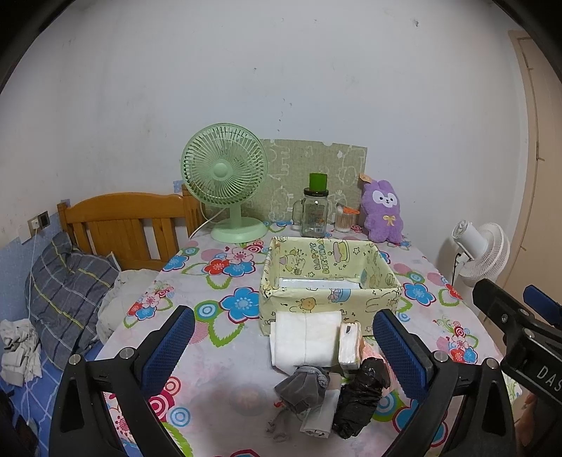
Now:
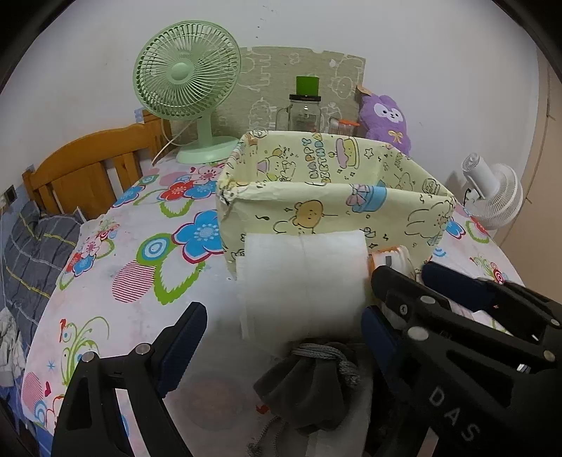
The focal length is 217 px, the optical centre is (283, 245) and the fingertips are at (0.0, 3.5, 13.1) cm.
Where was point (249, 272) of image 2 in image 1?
[277, 332]
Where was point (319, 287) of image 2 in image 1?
[312, 340]
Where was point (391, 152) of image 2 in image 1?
[372, 250]
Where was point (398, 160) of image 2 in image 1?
[375, 257]
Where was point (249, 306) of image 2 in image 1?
[276, 350]
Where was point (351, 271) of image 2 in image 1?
[330, 333]
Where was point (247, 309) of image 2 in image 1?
[275, 352]
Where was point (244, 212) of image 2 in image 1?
[275, 301]
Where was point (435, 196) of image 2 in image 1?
[385, 289]
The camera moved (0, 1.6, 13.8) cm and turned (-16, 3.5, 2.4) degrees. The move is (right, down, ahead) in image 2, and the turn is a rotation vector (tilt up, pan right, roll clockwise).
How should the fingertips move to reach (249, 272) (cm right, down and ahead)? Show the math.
Same point in image 1: (277, 332)
Lens distortion: small
Without the rotation = (277, 332) rotated by (16, -3.5, -2.4) degrees = (267, 268)
Parallax in x = 267 − 249 = 18 px
Pixels from centre = 267 − 283 = -16 px
Depth = (focal length × move right − pixels from centre × move ahead) ÷ parallax = (217 × 0 − (-16) × 13.8) ÷ 18 = (0 − (-220.8)) ÷ 18 = 220.8 ÷ 18 = 12.3 cm
Right of the camera = (x − centre x) × depth ÷ focal length = (249 − 283) × 12.3 ÷ 217 = -1.9 cm
Down from the camera = (y − centre y) × depth ÷ focal length = (272 − 245) × 12.3 ÷ 217 = 1.5 cm
Offset = (right, down, depth) − fingertips = (-1.9, 1.5, 12.3) − (0.0, 3.5, 13.1) = (-1.9, -2.0, -0.8) cm
Between the fingers? no
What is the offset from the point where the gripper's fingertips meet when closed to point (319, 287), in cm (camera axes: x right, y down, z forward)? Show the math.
Same point in image 1: (312, 340)
Lens distortion: too large to triangulate
Estimated depth ≈ 12.3 cm
Right of the camera = (x − centre x) × depth ÷ focal length = (319 − 283) × 12.3 ÷ 217 = 2.0 cm
Down from the camera = (y − centre y) × depth ÷ focal length = (287 − 245) × 12.3 ÷ 217 = 2.4 cm
Offset = (right, down, depth) − fingertips = (2.0, 2.4, 12.3) − (0.0, 3.5, 13.1) = (2.0, -1.1, -0.8) cm
Between the fingers? maybe
